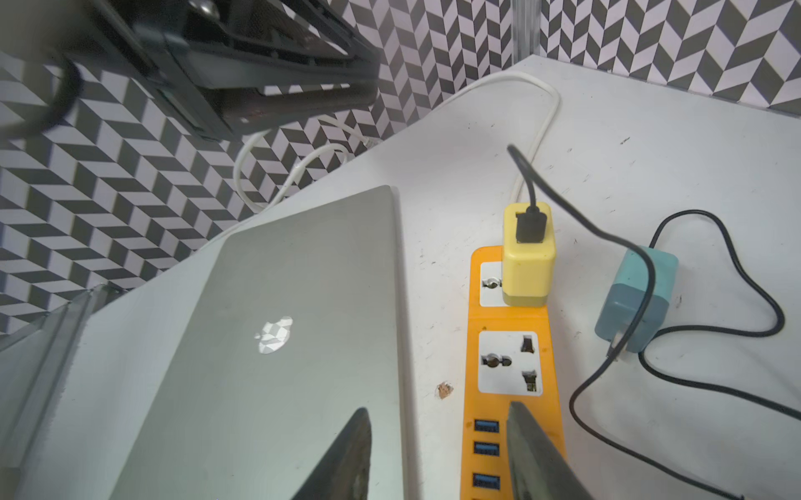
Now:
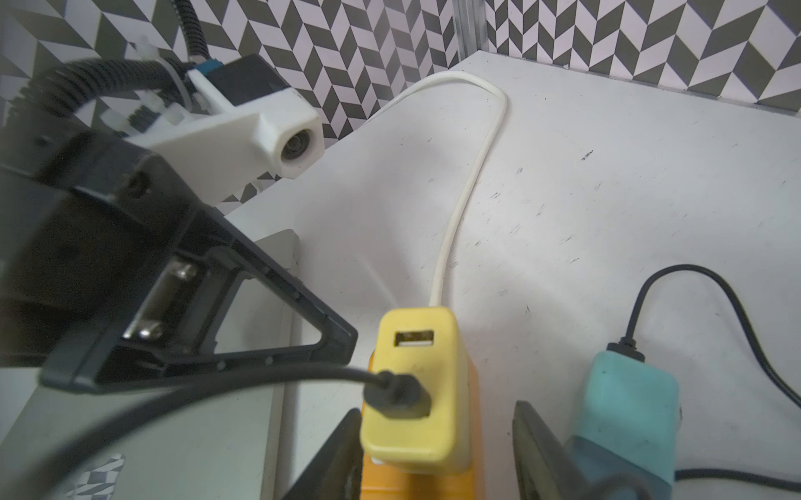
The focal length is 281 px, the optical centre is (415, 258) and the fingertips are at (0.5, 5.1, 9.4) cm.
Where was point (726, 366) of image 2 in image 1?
[714, 274]
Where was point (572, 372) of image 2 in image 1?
[607, 276]
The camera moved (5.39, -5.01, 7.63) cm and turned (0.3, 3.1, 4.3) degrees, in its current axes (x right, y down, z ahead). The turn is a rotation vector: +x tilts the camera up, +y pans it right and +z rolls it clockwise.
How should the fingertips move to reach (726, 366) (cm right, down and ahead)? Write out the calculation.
Same point in image 1: (714, 274)
Lens distortion: small
Without the rotation = (714, 274) rotated by (-0.3, -3.1, -4.3) degrees = (684, 254)
Parallax in y = 254 - 366 = -112 px
Pixels from centre = 254 - 258 = -4 px
Depth = (focal length * move down - pixels from centre * move ahead) / parallax = (281 * (-5.01) - (-4) * 7.63) / (-112) = (-1407.81 - (-30.52)) / (-112) = -1377.29 / (-112) = 12.3 cm
Right of the camera ≈ 13.6 cm
Down from the camera ≈ 4.5 cm
From the fingertips = (right, down, depth) - fingertips = (13.6, 4.5, 12.3) - (0.5, 5.1, 9.4) = (13.1, -0.6, 2.9) cm
Would closing now pinch that exact spot? no
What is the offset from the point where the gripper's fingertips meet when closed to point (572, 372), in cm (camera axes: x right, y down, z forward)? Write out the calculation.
Same point in image 1: (607, 276)
Lens distortion: small
Without the rotation = (607, 276) rotated by (-0.3, -3.1, -4.3) degrees = (586, 263)
Parallax in y = 263 - 372 = -109 px
Pixels from centre = 263 - 258 = 5 px
Depth = (focal length * move down - pixels from centre * move ahead) / parallax = (281 * (-5.01) - 5 * 7.63) / (-109) = (-1407.81 - 38.15) / (-109) = -1445.96 / (-109) = 13.3 cm
Right of the camera ≈ 7.4 cm
Down from the camera ≈ 5.0 cm
From the fingertips = (right, down, depth) - fingertips = (7.4, 5.0, 13.3) - (0.5, 5.1, 9.4) = (6.9, -0.1, 3.9) cm
Would closing now pinch that exact spot? no
